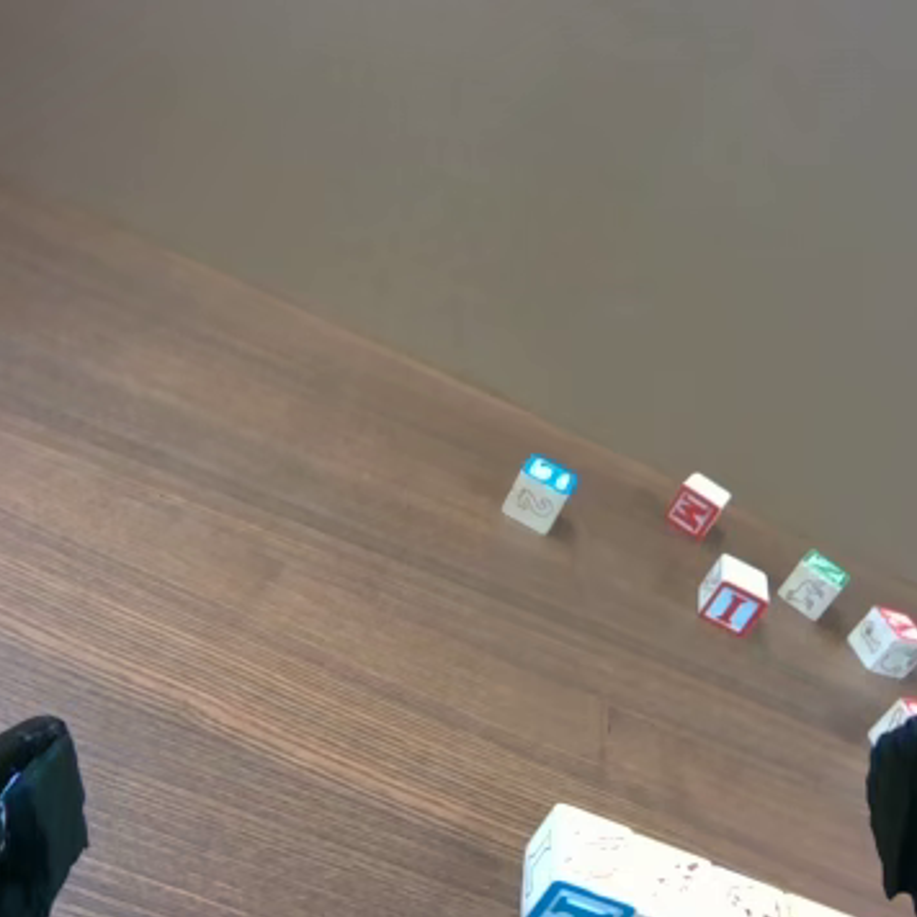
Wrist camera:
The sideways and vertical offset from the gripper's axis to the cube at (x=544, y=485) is 1.2 inches to the right and 5.9 inches down.
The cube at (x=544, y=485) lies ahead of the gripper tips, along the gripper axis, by 14.1 inches.
